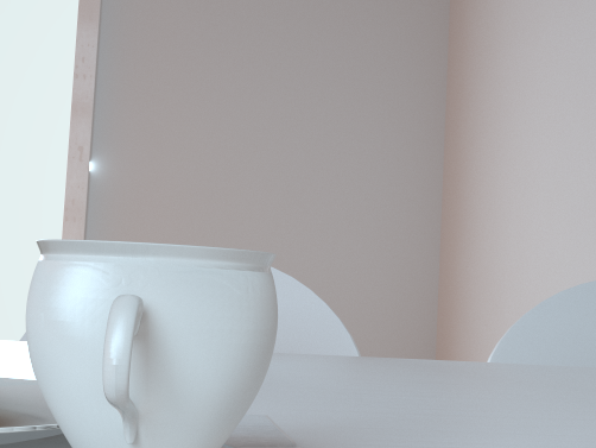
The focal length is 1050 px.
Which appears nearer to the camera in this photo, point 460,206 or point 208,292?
point 208,292

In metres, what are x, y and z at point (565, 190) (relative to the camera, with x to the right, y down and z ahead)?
(0.61, -0.08, 2.40)

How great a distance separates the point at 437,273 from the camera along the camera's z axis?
3.36 meters

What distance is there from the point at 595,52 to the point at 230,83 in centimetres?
133

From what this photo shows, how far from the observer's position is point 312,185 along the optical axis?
10.9 feet

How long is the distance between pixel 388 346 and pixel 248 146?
2.52 feet

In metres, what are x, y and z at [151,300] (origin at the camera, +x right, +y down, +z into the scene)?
(-0.04, 0.02, 0.29)

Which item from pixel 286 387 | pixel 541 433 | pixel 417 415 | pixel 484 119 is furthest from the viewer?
pixel 484 119

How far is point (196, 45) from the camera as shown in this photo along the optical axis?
3288 millimetres

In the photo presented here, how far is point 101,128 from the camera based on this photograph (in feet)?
10.6

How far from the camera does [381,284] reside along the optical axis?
333 cm

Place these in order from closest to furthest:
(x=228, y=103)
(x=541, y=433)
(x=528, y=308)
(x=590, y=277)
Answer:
(x=541, y=433)
(x=590, y=277)
(x=528, y=308)
(x=228, y=103)

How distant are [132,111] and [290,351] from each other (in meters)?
2.23

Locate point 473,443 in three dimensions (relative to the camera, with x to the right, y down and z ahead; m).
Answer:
(0.07, 0.09, 0.45)

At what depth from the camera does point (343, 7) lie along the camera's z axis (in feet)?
11.0

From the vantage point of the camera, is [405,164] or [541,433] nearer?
[541,433]

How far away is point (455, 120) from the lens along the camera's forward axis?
3286 mm

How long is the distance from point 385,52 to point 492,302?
0.96 metres

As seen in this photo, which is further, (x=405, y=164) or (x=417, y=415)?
(x=405, y=164)

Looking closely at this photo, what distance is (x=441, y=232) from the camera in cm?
337

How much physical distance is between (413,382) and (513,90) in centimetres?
213

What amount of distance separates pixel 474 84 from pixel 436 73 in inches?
12.0

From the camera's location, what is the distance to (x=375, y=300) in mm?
3328
